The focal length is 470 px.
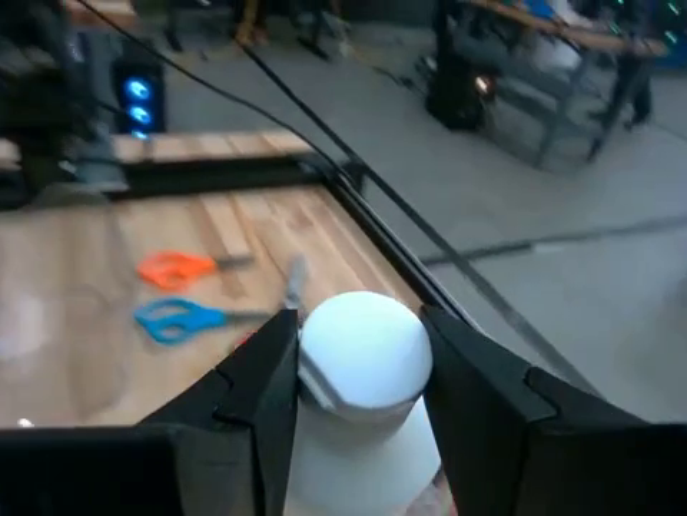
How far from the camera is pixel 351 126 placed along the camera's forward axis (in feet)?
10.71

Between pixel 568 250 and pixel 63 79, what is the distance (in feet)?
8.32

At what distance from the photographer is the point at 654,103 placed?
4785 millimetres

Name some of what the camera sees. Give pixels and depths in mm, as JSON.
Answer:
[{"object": "white paint bottle", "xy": [361, 357], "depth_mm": 102}]

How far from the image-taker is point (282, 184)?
26.51 inches

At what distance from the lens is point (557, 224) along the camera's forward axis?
8.730 ft

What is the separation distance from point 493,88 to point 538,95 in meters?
0.34

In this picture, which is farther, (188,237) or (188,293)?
(188,237)

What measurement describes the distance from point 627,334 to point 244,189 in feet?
6.33

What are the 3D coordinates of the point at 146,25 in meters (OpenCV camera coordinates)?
(-1.805, -2.132, 4.169)

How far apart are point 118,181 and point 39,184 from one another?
0.09 m

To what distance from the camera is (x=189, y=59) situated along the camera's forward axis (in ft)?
12.44

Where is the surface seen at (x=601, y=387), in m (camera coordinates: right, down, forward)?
(0.932, 0.468, 1.715)

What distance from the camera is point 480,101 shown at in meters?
3.48

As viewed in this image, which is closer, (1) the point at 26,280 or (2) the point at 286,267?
(1) the point at 26,280

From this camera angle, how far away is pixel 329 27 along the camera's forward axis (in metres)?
4.88

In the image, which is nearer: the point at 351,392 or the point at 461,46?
the point at 351,392

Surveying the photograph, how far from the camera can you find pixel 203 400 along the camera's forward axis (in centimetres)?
6.4
